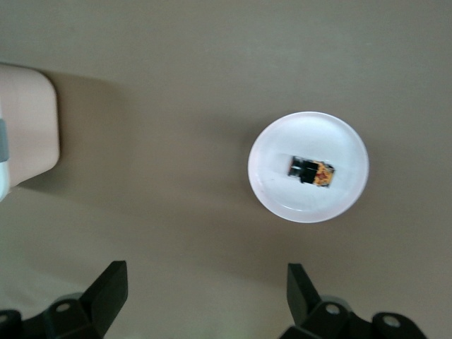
Work out how far left or right the orange switch seen at (311, 171) is from the claw. Round it. 14 cm to the right, more or less.
how far in front of the tool tip is the orange switch seen at (311, 171), along the approach
Round it. Looks like 26 cm.
